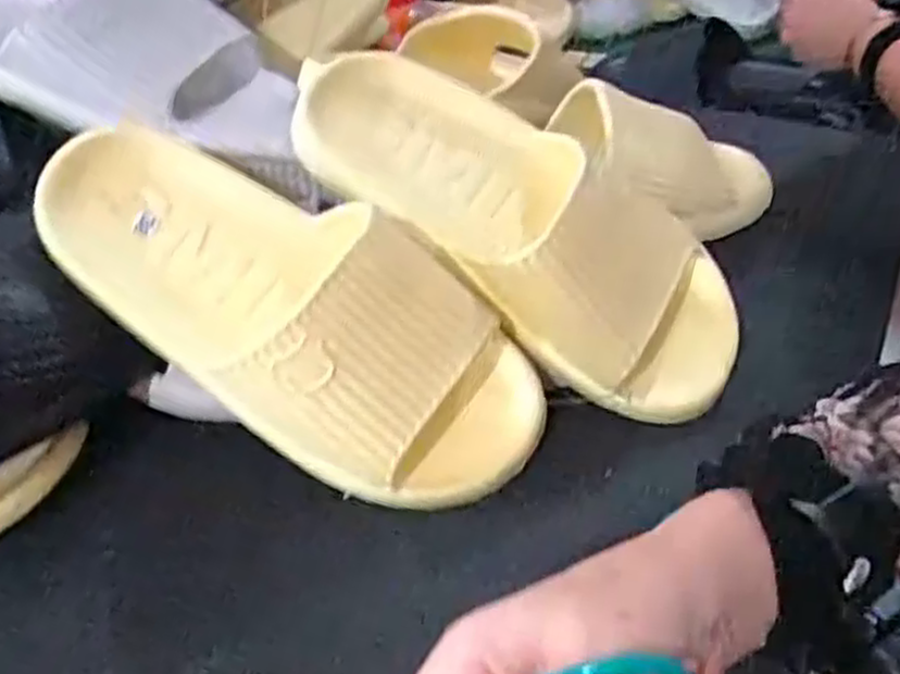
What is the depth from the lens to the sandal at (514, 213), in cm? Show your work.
Edges: (306, 59), (722, 391)
True span parallel to the image plane ≈ 26.0 cm
Apparent span = √((722 - 306)² + (391 - 59)²) = 532 px
Focal length ≈ 860 px
Depth = focal length · true span / apparent span = 860 · 26.0 / 532 = 42.0 cm
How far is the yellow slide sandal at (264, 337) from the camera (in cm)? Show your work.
Edges: (81, 133), (506, 482)
True span parallel to the image plane ≈ 24.4 cm
Apparent span = √((506 - 81)² + (482 - 133)²) = 550 px
Depth = focal length · true span / apparent span = 860 · 24.4 / 550 = 38.2 cm
